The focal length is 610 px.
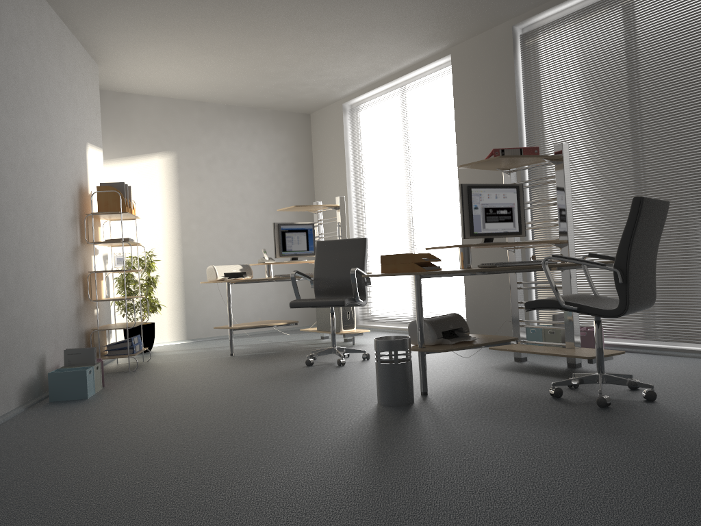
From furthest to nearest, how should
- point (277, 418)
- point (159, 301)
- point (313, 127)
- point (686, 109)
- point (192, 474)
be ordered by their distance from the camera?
1. point (313, 127)
2. point (159, 301)
3. point (686, 109)
4. point (277, 418)
5. point (192, 474)

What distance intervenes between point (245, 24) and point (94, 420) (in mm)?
3621

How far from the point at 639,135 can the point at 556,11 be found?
4.69ft

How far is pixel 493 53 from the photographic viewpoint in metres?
5.78

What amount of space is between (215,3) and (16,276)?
2644 millimetres

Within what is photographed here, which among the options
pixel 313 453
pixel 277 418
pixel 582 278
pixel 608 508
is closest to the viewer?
pixel 608 508

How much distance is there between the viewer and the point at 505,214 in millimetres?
4238

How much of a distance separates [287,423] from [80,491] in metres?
1.09

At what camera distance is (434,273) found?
11.3 ft

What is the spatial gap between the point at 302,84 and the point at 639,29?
377 centimetres

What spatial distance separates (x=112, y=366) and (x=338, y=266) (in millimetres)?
2298

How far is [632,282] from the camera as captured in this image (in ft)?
10.00

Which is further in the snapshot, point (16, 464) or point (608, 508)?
point (16, 464)

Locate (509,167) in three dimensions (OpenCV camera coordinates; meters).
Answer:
(1.18, -0.71, 4.49)

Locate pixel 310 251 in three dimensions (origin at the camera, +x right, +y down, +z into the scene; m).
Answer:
(-0.43, -0.12, 6.55)

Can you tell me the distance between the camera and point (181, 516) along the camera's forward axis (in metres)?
1.96

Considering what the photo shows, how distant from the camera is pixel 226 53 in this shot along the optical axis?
6.04 m

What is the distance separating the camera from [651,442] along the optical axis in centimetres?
247

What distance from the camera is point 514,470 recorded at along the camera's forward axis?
87.3 inches

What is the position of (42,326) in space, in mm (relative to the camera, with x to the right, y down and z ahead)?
(-2169, 445, 4269)

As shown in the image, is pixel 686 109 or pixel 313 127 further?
pixel 313 127

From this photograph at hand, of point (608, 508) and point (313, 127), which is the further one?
point (313, 127)

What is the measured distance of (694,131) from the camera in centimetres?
438
